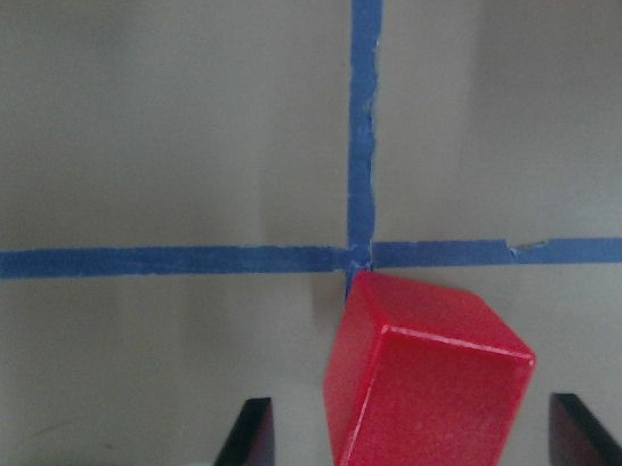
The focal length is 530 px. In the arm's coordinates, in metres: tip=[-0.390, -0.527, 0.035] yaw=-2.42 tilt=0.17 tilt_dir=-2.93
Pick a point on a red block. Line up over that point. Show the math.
Red block: at (428, 376)
Going straight down, the gripper lands at: (408, 414)
Gap right in the image ≈ 0.004 m
Gap up in the image ≈ 0.018 m
Image right, in the arm's axes = (cos(yaw), sin(yaw)) = (cos(-2.42), sin(-2.42)) = (-0.751, -0.661)
Image up, in the arm's axes = (-sin(yaw), cos(yaw)) = (0.661, -0.751)
Move = gap right × image right + gap up × image up = 0.004 × (-0.751, -0.661) + 0.018 × (0.661, -0.751) = (0.009, -0.016) m
New position = tip + move = (-0.390, -0.527) + (0.009, -0.016) = (-0.381, -0.543) m
Length of the move = √(0.009² + (-0.016)²) = 0.018 m
Lined up already (within 0.02 m)? 0.018 < 0.02, so yes
